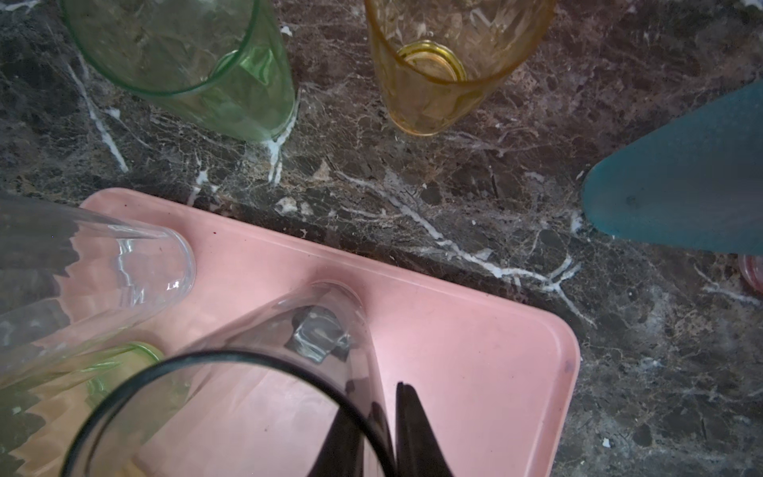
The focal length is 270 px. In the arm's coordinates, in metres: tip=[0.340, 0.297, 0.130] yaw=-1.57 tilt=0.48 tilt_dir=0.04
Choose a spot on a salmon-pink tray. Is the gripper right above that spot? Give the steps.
Salmon-pink tray: at (486, 355)
Where the gripper would land: (375, 400)
Error right in the picture ≈ 0.083 m
Error up in the picture ≈ -0.027 m, ignoring height (the point only appears above the landing spot because of the viewpoint)
Picture right, in the arm's axes = (cos(yaw), sin(yaw)) = (cos(-1.57), sin(-1.57)) = (0.001, -1.000)
Picture up, in the arm's axes = (-sin(yaw), cos(yaw)) = (1.000, 0.001)
Move = error right · picture right + error up · picture up = 0.083 · (0.001, -1.000) + (-0.027) · (1.000, 0.001) = (-0.027, -0.083) m
New position = tip + move = (0.340, 0.297) + (-0.027, -0.083) = (0.313, 0.214) m
Length of the move = √((-0.027)² + (-0.083)²) = 0.087 m
Lined up (within 0.02 m)? 0.087 ≥ 0.02, so no
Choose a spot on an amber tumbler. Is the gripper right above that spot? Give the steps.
Amber tumbler: at (449, 48)
Where the gripper would land: (375, 400)
Error right in the picture ≈ 0.054 m
Error up in the picture ≈ 0.191 m
Picture right, in the arm's axes = (cos(yaw), sin(yaw)) = (cos(-1.57), sin(-1.57)) = (0.001, -1.000)
Picture up, in the arm's axes = (-sin(yaw), cos(yaw)) = (1.000, 0.001)
Move = error right · picture right + error up · picture up = 0.054 · (0.001, -1.000) + 0.191 · (1.000, 0.001) = (0.191, -0.054) m
New position = tip + move = (0.340, 0.297) + (0.191, -0.054) = (0.531, 0.243) m
Length of the move = √(0.191² + (-0.054)²) = 0.198 m
Lined up (within 0.02 m)? 0.198 ≥ 0.02, so no
